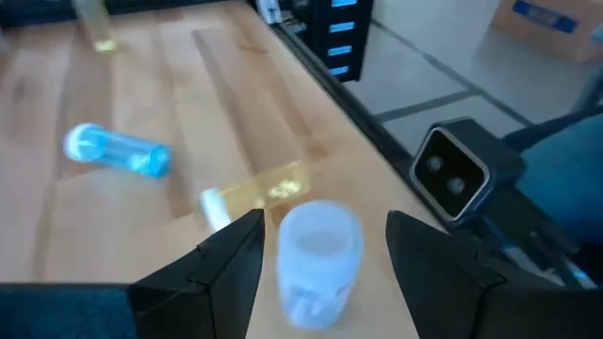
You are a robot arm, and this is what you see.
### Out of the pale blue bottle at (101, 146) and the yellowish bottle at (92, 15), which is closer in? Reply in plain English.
The pale blue bottle, by the look of it.

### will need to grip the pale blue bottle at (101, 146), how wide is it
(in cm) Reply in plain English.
Probably around 2.3 cm.

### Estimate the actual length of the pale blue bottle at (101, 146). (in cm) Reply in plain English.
Looks like 6.9 cm.

